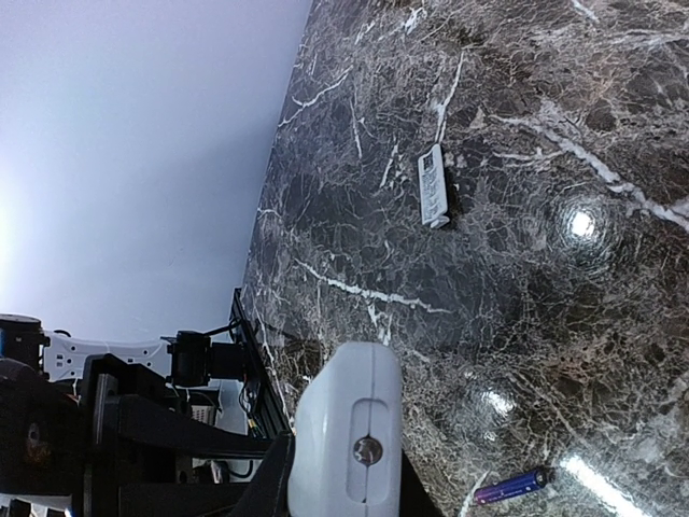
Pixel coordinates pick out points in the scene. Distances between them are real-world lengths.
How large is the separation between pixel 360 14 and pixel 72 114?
21.19 inches

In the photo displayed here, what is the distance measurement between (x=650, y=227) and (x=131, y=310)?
0.819 m

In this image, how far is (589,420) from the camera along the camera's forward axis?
0.122 meters

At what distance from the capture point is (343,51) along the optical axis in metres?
0.418

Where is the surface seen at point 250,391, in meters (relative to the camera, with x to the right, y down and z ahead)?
(-0.133, 0.209, 0.550)

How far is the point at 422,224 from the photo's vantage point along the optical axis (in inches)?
9.78

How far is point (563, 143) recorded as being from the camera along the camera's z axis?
5.99 inches

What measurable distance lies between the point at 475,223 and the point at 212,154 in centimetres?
58.0

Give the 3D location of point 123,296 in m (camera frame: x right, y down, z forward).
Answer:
(-0.440, 0.077, 0.682)

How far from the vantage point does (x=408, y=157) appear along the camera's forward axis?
271 mm

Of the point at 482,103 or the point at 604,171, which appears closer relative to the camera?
the point at 604,171

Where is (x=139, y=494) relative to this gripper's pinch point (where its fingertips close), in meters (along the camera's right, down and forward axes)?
(-0.075, 0.038, 0.014)

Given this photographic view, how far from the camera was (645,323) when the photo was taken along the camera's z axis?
4.27 inches

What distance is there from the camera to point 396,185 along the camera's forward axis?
0.283 m

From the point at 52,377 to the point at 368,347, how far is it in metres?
0.491

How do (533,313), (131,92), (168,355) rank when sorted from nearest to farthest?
(533,313) < (168,355) < (131,92)

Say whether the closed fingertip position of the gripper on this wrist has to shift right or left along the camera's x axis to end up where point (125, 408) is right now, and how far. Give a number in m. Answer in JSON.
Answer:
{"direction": "left", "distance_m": 0.085}

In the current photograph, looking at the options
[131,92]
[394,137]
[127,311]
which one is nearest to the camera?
[394,137]

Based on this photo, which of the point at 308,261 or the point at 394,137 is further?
the point at 308,261

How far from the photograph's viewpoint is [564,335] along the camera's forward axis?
0.143 meters

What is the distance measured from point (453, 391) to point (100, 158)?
2.255ft

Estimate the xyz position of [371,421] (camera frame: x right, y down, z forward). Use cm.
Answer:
(0.7, 2.9, 6.2)

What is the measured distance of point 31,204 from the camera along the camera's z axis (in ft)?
1.789

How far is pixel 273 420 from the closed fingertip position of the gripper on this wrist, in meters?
0.423

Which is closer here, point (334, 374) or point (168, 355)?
point (334, 374)

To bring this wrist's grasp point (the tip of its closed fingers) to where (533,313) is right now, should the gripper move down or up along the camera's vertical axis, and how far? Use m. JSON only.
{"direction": "up", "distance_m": 0.025}

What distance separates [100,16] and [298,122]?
0.456 meters
